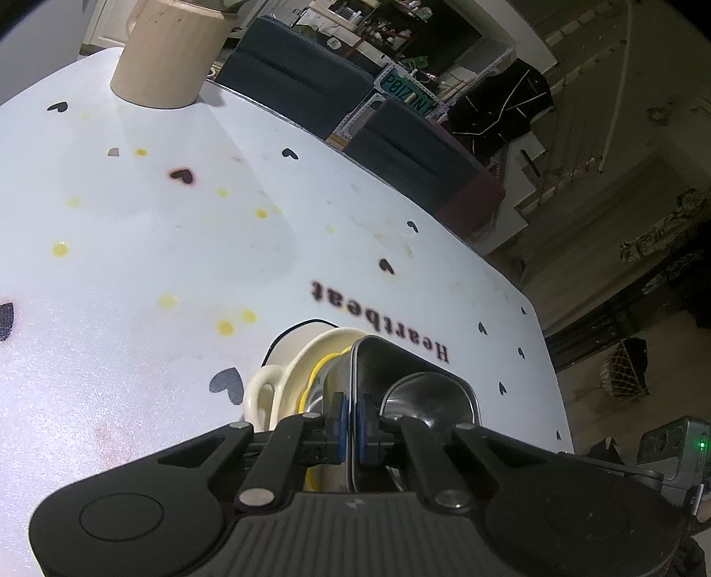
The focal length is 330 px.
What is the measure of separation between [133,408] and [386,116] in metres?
0.922

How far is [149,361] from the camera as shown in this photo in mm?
210

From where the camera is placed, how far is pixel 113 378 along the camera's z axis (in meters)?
0.185

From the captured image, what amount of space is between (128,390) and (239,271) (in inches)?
6.13

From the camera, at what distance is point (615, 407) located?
1.826 meters

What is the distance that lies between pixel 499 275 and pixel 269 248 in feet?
2.252

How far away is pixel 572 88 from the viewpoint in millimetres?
1388

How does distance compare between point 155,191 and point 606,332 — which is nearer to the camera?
point 155,191

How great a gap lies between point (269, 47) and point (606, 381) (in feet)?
7.669

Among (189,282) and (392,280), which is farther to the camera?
(392,280)

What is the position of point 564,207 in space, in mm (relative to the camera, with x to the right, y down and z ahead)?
(1756, -985, 2254)

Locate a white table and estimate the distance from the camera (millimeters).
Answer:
(155,248), 250 millimeters

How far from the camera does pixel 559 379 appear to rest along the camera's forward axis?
2.403 meters

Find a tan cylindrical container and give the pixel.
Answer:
(169, 53)

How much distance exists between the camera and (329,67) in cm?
68.9

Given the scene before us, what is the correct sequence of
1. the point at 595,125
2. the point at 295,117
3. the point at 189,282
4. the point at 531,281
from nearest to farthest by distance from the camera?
the point at 189,282
the point at 295,117
the point at 595,125
the point at 531,281

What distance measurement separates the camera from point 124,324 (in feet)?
0.677

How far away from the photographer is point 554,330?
265.0cm

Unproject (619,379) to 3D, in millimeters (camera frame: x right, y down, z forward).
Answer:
(1610, 339, 1524)
